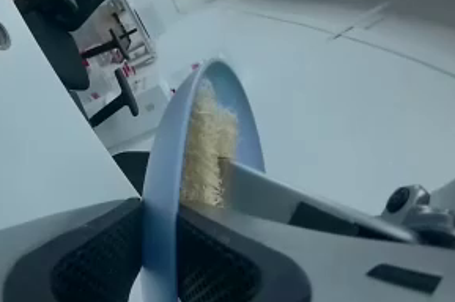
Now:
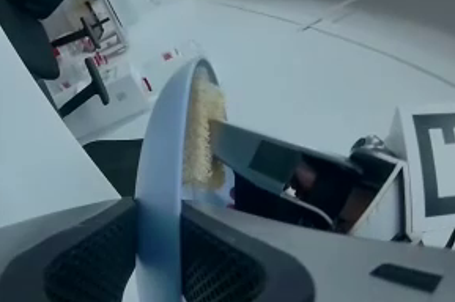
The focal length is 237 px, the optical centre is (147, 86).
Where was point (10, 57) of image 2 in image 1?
[43, 69]
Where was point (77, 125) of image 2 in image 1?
[107, 135]
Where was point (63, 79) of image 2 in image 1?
[93, 90]
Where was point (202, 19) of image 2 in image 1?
[230, 29]
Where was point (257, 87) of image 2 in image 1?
[288, 98]
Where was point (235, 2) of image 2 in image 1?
[263, 11]
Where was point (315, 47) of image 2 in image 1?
[347, 56]
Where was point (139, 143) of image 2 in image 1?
hidden
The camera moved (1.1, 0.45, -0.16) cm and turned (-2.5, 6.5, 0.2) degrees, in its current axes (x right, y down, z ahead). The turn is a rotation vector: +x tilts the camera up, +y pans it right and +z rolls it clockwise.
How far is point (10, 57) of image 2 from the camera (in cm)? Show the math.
Same point in image 1: (43, 69)
Lens distortion: too large to triangulate
Estimated depth: about 44.0 cm
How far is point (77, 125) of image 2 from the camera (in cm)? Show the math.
Same point in image 1: (107, 135)
Lens distortion: small
Corrected for the turn = (107, 135) rotated by (2.5, -6.5, -0.2) degrees = (79, 126)
Shift in x = 79 - 77 = 2 px, too small to triangulate
Estimated depth: about 156.3 cm
